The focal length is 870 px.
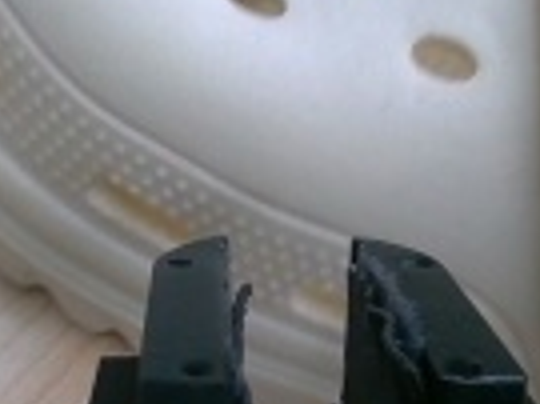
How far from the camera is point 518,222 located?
10.7 centimetres

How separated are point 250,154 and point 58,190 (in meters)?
0.027

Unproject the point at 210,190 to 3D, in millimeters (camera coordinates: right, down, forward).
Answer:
(-8, -1, 109)

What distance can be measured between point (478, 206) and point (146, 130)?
42mm

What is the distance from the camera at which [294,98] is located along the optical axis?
10.9 cm

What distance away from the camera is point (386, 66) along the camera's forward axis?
110 millimetres

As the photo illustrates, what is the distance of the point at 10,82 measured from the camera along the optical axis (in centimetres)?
11.2

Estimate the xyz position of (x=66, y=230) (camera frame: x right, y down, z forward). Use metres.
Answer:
(-0.028, 0.004, 0.118)

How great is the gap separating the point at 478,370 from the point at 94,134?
0.060m

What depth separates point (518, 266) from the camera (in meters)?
0.109

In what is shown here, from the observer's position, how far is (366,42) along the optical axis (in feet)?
0.365

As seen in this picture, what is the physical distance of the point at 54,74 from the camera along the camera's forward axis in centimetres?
10.9

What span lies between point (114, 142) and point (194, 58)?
0.57 inches

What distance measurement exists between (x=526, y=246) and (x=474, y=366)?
0.040 metres

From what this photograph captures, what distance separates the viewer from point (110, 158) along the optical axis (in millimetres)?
111

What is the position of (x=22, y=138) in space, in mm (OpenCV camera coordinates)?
(-33, -8, 114)

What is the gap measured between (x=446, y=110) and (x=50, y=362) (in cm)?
8.6

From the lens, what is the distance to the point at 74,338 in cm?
15.7
